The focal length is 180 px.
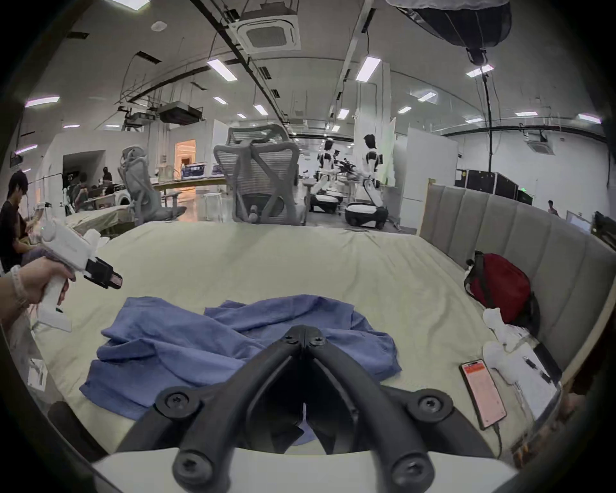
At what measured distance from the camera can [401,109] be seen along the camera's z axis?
494.0cm

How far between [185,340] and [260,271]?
1.070ft

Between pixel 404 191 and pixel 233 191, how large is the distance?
8.792 ft

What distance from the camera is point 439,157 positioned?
2.294m

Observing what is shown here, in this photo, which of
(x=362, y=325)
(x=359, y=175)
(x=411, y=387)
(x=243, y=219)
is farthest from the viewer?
(x=359, y=175)

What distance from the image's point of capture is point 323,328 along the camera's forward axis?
34.5cm

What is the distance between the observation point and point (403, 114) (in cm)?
503.2

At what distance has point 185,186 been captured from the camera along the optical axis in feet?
5.690

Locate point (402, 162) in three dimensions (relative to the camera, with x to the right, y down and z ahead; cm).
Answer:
(165.1, -146.5, 270.4)

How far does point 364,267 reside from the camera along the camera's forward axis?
2.063ft

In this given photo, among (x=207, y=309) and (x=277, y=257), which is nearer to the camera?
(x=207, y=309)

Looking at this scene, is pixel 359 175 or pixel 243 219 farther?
pixel 359 175

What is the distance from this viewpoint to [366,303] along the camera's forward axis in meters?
0.446

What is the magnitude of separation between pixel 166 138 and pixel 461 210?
8.864m

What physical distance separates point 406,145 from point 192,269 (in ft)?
10.583

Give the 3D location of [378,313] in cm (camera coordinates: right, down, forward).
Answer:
(17.3, 16.3, 40.8)

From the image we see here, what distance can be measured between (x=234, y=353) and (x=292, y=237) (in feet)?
2.162

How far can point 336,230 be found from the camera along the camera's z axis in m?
1.033

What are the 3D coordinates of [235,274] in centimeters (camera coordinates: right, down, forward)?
(-22.3, 8.7, 53.4)

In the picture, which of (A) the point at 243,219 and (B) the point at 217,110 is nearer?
(A) the point at 243,219

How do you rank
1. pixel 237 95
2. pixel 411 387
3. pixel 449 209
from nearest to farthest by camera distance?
1. pixel 411 387
2. pixel 449 209
3. pixel 237 95

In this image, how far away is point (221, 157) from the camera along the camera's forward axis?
0.890 metres

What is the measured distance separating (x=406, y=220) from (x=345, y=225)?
1086mm
